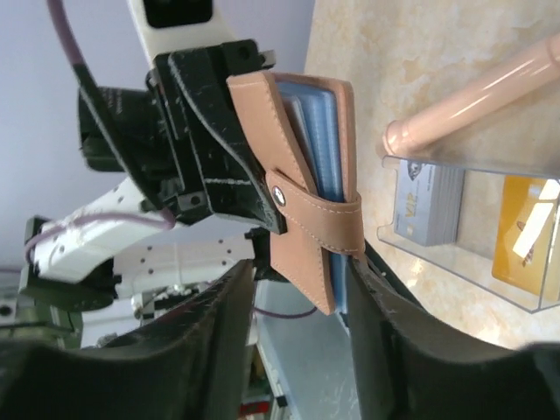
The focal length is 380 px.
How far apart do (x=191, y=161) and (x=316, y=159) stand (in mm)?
143

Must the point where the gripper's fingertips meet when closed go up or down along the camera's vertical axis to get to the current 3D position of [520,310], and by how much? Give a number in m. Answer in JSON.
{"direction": "down", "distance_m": 0.068}

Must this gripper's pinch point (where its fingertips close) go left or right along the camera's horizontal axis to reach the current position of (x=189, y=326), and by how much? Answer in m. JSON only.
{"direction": "left", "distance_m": 0.027}

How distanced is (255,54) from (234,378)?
0.190 meters

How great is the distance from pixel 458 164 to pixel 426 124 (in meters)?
0.055

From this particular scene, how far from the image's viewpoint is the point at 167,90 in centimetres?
22.9

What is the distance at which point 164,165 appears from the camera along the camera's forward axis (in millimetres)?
319

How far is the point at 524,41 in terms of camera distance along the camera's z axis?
303 millimetres

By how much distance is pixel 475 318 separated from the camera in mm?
367

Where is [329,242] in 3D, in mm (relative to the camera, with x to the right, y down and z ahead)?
(18, 12, 138)

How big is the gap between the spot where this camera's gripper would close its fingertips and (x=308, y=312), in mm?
649

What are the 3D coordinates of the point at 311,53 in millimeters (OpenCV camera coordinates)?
(59, -293, 709)

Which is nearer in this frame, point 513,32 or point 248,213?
point 248,213

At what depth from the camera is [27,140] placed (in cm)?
70.6

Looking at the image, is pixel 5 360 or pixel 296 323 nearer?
pixel 5 360

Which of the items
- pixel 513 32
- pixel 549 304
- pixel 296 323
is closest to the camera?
pixel 549 304

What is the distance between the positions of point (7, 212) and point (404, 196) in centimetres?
74.9

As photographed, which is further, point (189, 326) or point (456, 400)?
point (189, 326)

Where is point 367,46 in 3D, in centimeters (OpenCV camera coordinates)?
(12.5, -23.1, 52.7)

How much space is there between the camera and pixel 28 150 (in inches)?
28.14

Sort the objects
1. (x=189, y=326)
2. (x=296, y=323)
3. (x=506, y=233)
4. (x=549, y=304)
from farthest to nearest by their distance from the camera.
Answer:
(x=296, y=323)
(x=506, y=233)
(x=549, y=304)
(x=189, y=326)

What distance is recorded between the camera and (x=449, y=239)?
1.251 feet

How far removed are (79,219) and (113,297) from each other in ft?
0.455

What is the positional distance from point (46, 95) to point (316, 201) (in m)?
0.710

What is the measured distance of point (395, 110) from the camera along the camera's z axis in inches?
18.65

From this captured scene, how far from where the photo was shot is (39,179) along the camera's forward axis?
0.747 m

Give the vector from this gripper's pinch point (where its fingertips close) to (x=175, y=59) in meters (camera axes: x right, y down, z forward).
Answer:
(-0.066, -0.106, 0.069)
